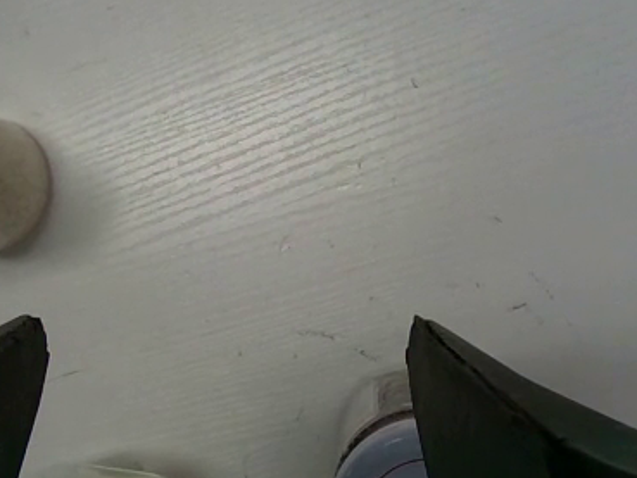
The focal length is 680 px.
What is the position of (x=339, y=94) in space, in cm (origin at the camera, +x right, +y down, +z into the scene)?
(0.8, -6.1, 29.1)

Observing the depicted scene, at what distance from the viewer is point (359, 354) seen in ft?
0.95

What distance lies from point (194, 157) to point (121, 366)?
0.10 m

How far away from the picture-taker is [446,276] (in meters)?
0.29

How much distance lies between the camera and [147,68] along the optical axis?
0.975 ft

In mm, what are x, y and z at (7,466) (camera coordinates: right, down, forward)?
(-58, 43, 120)

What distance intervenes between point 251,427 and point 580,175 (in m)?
0.17

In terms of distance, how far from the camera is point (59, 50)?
300mm

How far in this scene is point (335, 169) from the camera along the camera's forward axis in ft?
0.95

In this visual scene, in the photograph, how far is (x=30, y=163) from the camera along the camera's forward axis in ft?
0.94

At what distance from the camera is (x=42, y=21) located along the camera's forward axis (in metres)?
0.30

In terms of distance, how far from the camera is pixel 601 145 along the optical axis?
0.28m

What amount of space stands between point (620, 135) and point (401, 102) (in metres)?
0.09

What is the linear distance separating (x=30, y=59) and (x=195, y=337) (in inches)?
5.85

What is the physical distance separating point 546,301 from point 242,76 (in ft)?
0.52

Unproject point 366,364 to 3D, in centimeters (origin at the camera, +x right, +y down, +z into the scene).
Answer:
(2.0, 5.4, 29.0)

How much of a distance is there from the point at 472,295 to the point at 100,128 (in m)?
0.18

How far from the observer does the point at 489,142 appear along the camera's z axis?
287 millimetres
